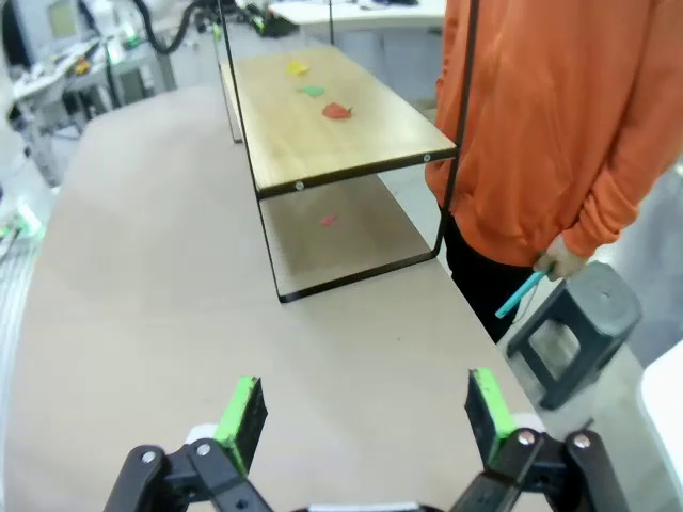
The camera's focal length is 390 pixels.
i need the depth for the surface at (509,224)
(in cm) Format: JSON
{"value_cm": 59.8}

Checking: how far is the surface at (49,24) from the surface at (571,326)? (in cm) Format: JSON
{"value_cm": 404.8}

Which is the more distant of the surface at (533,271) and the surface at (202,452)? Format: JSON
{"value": "surface at (533,271)"}

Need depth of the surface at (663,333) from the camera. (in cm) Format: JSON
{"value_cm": 125.8}

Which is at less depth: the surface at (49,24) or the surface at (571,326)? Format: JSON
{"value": "surface at (571,326)"}

